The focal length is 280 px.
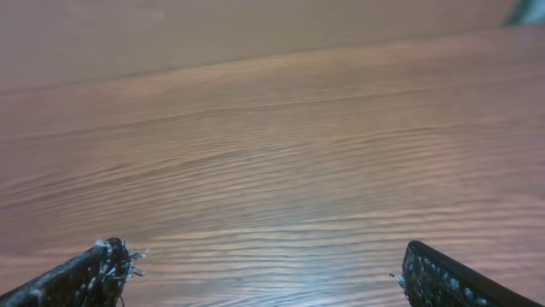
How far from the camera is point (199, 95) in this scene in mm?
501

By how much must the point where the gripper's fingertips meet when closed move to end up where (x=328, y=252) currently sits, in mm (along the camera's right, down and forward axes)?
(60, 68, 188)

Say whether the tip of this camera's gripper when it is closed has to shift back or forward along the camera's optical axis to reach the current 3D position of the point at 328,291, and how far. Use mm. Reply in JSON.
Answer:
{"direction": "forward", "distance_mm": 163}

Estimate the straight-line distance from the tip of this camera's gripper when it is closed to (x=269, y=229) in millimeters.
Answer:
218

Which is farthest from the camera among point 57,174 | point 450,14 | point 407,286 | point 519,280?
point 450,14

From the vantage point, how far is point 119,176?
0.386m

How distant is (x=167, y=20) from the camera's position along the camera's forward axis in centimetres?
51.1

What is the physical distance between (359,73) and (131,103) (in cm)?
41.9

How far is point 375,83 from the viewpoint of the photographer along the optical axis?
0.469 m

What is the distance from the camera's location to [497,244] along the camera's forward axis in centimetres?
27.0

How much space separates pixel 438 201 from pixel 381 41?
0.383 metres

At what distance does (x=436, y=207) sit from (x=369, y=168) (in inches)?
3.34

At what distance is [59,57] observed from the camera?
54.6 cm

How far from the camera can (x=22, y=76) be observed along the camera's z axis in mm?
569

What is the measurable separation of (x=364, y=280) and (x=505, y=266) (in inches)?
5.15

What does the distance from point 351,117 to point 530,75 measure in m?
0.304

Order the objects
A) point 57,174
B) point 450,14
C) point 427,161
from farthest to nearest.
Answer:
point 450,14 → point 57,174 → point 427,161

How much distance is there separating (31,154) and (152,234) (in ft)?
0.949

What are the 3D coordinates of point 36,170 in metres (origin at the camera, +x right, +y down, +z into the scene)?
(-0.353, 0.027, 0.413)

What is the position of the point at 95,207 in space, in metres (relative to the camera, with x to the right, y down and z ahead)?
(-0.225, 0.071, 0.353)

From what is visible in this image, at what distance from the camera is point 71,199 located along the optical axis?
368 millimetres

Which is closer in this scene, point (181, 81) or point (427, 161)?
point (427, 161)

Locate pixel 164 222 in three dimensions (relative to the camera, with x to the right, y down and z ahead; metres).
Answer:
(-0.125, 0.083, 0.328)

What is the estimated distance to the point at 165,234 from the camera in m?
0.317

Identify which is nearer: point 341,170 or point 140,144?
point 341,170

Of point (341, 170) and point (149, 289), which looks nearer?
point (149, 289)

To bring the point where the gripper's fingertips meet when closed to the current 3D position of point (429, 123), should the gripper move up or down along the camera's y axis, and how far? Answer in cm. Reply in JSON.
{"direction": "up", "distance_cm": 7.6}
